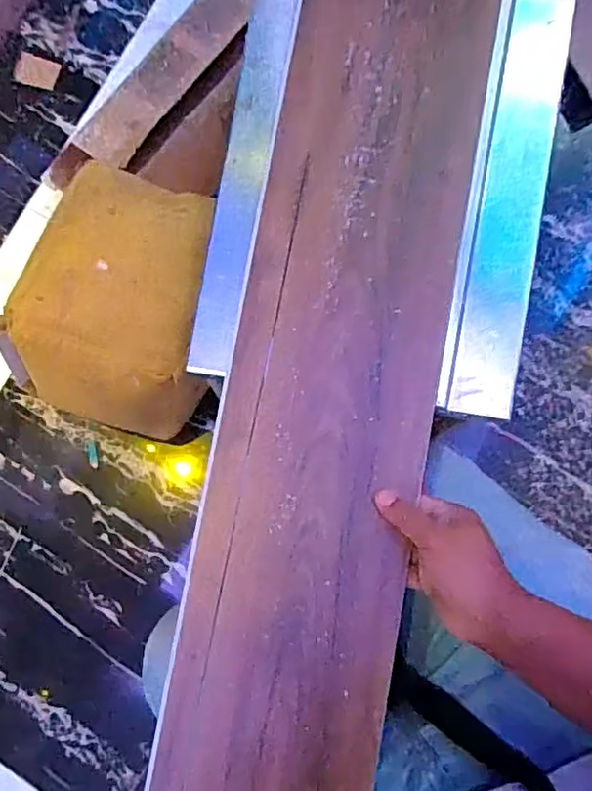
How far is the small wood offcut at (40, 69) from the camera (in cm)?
88.6
